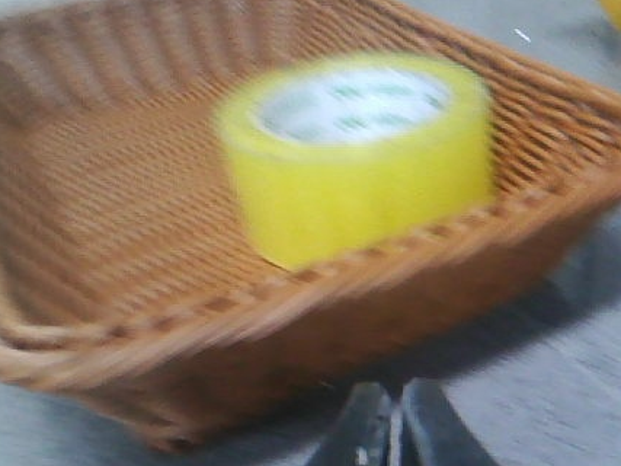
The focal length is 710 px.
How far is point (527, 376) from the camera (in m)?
0.251
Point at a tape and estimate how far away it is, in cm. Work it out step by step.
Pixel: (351, 150)
Opposite edges: (232, 185), (489, 110)
Span in pixels = √((489 − 232)² + (185 − 110)²) = 268 px
True span ≈ 10.4 cm
Depth = focal length × true span / span in pixels = 710 × 10.4 / 268 = 27.6 cm
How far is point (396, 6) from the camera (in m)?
0.396
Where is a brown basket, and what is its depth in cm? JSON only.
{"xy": [108, 286], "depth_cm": 29.0}
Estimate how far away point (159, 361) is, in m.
0.174
